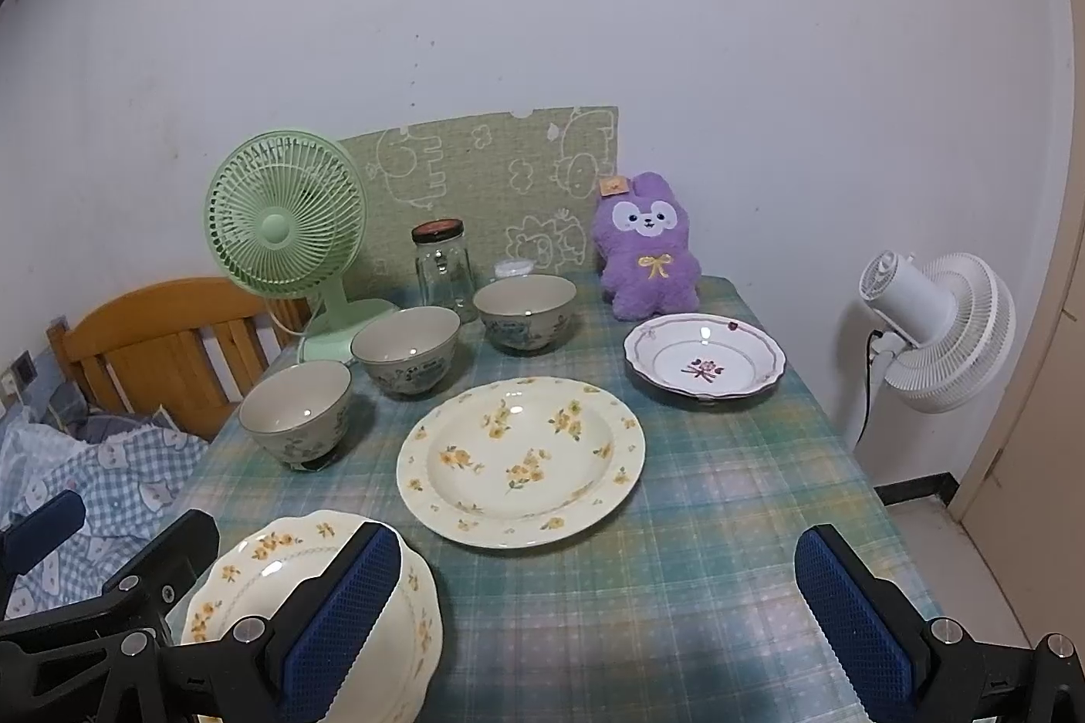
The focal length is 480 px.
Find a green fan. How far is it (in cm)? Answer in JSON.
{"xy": [285, 202], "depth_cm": 41.6}
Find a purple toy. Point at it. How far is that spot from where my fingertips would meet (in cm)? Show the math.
Where the fingertips would meet: at (600, 523), depth ~ 12.9 cm
Purple toy: at (640, 230), depth ~ 60.8 cm
Ahead = object depth - fingertip depth = 60.8 - 12.9 = 47.9 cm
Right of the fingertips ~ 5.8 cm
Down from the fingertips ~ -25.2 cm
Straight-line distance = sqrt(ahead**2 + right**2 + down**2) = sqrt(47.9**2 + 5.8**2 + (-25.2)**2) = 54.4 cm
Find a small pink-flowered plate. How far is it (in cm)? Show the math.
Location: (697, 355)
Opposite edges: (626, 338), (781, 374)
Size in the image = sqrt((781 - 626)**2 + (374 - 338)**2) = 159 px
Real size ~ 17.3 cm
Depth = focal length * real size / size in the image = 480 * 17.3 / 159 = 52.2 cm
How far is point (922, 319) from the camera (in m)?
0.610
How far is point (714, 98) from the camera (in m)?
0.599
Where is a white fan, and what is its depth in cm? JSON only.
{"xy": [949, 313], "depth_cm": 59.6}
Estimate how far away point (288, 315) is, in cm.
69.8
